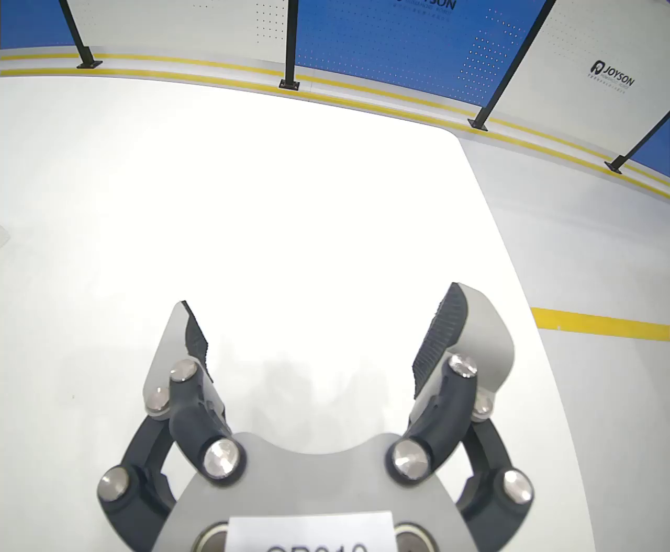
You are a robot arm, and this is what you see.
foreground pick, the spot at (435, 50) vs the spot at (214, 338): The spot at (214, 338).
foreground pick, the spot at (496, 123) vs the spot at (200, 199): The spot at (200, 199).
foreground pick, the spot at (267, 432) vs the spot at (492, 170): The spot at (267, 432).
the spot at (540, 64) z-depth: 1.52 m.
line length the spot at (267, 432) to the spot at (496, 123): 2.58 m.
